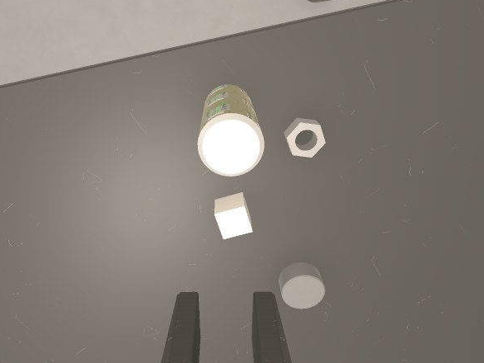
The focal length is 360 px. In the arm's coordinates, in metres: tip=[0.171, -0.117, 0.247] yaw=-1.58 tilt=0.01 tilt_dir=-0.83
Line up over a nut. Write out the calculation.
Nut: at (311, 144)
Going straight down, the gripper lands at: (223, 164)
Offset right in the image ≈ 0.101 m
Offset up in the image ≈ -0.027 m (measured parallel to the ground, though from here the point appears above the landing spot)
Image right, in the arm's axes = (cos(yaw), sin(yaw)) = (cos(-1.58), sin(-1.58)) = (-0.009, -1.000)
Image up, in the arm's axes = (-sin(yaw), cos(yaw)) = (1.000, -0.009)
Move = offset right × image right + offset up × image up = 0.101 × (-0.009, -1.000) + (-0.027) × (1.000, -0.009) = (-0.028, -0.101) m
Goal = tip + move = (0.171, -0.117) + (-0.028, -0.101) = (0.143, -0.218) m
Length of the move = √((-0.028)² + (-0.101)²) = 0.105 m
Lined up already (within 0.02 m)? 0.105 ≥ 0.02, so no
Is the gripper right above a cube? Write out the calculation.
Cube: at (232, 215)
Going straight down, the gripper lands at: (223, 164)
Offset right in the image ≈ 0.011 m
Offset up in the image ≈ -0.105 m
Image right, in the arm's axes = (cos(yaw), sin(yaw)) = (cos(-1.58), sin(-1.58)) = (-0.009, -1.000)
Image up, in the arm's axes = (-sin(yaw), cos(yaw)) = (1.000, -0.009)
Move = offset right × image right + offset up × image up = 0.011 × (-0.009, -1.000) + (-0.105) × (1.000, -0.009) = (-0.105, -0.010) m
Goal = tip + move = (0.171, -0.117) + (-0.105, -0.010) = (0.066, -0.127) m
Length of the move = √((-0.105)² + (-0.010)²) = 0.105 m
Lined up (within 0.02 m)? 0.105 ≥ 0.02, so no
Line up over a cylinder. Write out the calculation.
Cylinder: at (301, 285)
Going straight down, the gripper lands at: (223, 164)
Offset right in the image ≈ 0.101 m
Offset up in the image ≈ -0.216 m
Image right, in the arm's axes = (cos(yaw), sin(yaw)) = (cos(-1.58), sin(-1.58)) = (-0.009, -1.000)
Image up, in the arm's axes = (-sin(yaw), cos(yaw)) = (1.000, -0.009)
Move = offset right × image right + offset up × image up = 0.101 × (-0.009, -1.000) + (-0.216) × (1.000, -0.009) = (-0.217, -0.099) m
Goal = tip + move = (0.171, -0.117) + (-0.217, -0.099) = (-0.046, -0.216) m
Length of the move = √((-0.217)² + (-0.099)²) = 0.239 m
Lined up already (within 0.02 m)? 0.239 ≥ 0.02, so no
